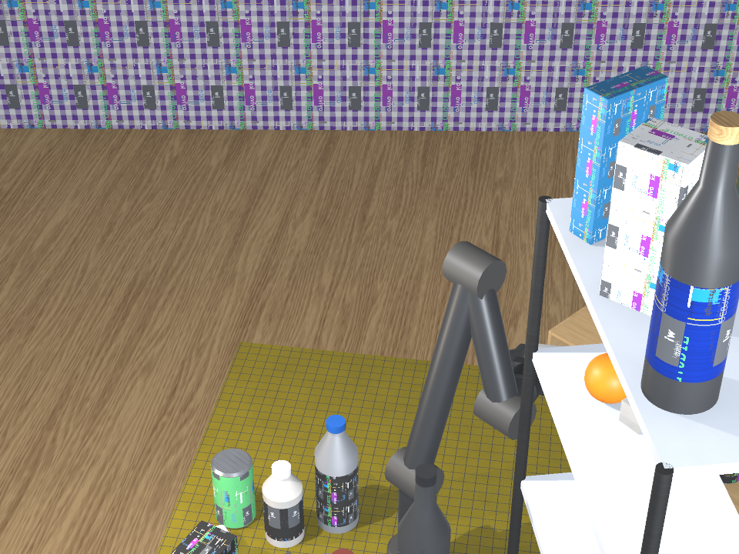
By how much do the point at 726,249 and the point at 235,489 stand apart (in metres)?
1.098

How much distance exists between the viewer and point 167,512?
3.306 m

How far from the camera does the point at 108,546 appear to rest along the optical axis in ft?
10.527

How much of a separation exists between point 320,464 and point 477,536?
0.289m

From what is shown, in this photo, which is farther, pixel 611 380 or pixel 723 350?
pixel 611 380

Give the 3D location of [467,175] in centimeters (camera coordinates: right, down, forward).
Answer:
(35.8, -36.9, 468.8)

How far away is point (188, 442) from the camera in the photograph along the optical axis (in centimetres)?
352.2

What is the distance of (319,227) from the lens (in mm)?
4406

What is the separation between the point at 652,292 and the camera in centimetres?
135.2

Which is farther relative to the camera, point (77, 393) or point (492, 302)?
point (77, 393)

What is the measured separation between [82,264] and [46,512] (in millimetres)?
1131

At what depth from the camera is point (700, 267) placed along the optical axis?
1.143 m

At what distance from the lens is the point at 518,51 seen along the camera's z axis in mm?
4771

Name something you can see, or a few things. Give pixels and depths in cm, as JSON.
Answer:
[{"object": "box", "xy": [600, 138], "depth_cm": 140.3}]

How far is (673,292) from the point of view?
1.173m

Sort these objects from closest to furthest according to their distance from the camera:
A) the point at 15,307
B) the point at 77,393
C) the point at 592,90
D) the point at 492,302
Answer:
the point at 592,90, the point at 492,302, the point at 77,393, the point at 15,307

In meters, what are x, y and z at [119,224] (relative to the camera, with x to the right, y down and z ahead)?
(-0.860, -0.181, 4.422)

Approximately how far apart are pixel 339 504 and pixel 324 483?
0.047 metres
